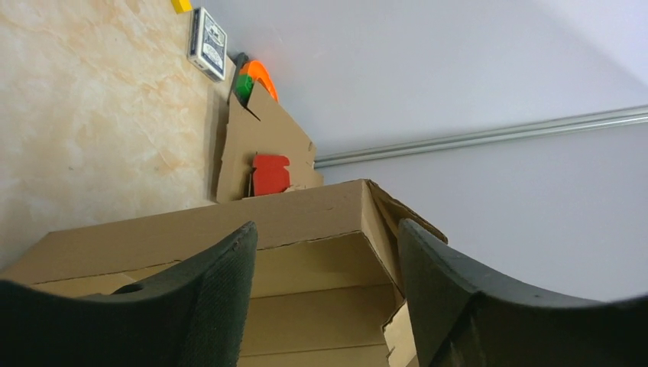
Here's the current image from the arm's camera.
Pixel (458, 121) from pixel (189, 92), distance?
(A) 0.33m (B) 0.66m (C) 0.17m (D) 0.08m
B
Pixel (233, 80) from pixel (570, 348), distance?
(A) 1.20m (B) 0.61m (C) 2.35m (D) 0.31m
B
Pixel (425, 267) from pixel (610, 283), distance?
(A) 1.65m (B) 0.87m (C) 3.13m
B
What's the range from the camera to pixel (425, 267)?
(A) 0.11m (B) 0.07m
A
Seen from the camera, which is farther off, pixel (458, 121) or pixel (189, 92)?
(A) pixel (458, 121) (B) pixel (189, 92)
A
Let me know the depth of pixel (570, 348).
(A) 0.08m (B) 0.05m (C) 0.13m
B
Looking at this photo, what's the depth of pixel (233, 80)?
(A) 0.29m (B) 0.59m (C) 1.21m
B
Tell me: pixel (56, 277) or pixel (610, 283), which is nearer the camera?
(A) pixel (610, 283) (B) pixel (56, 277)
B
